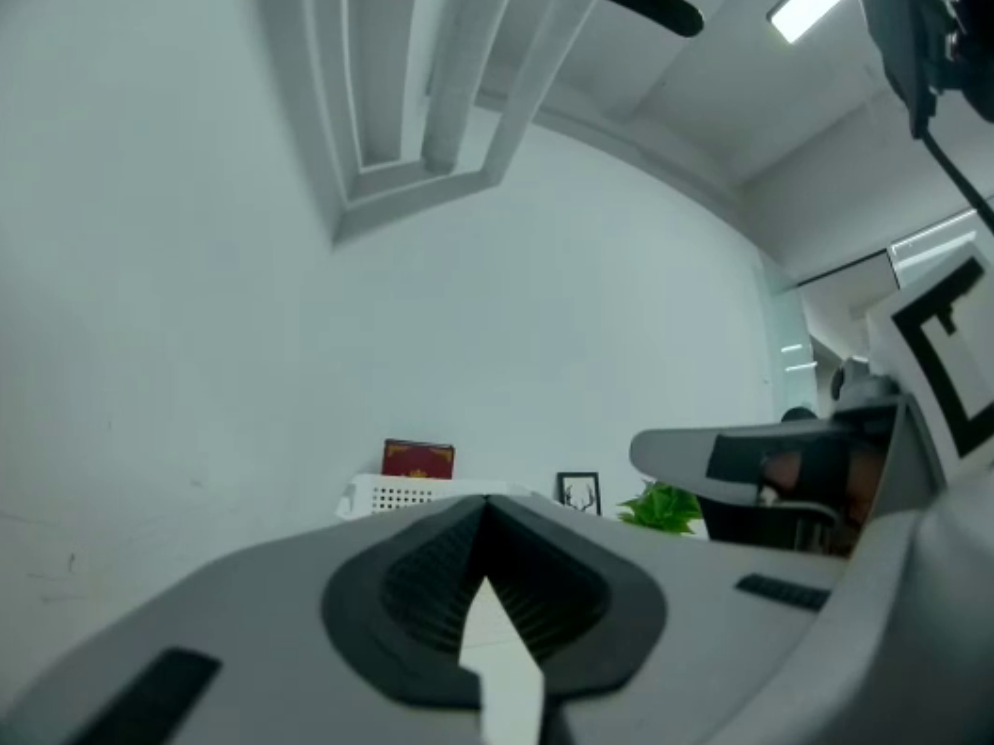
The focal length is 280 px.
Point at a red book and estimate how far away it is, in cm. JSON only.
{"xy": [411, 459], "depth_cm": 64.5}
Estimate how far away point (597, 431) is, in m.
0.933
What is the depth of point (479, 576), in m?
0.099
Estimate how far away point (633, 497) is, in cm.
93.5
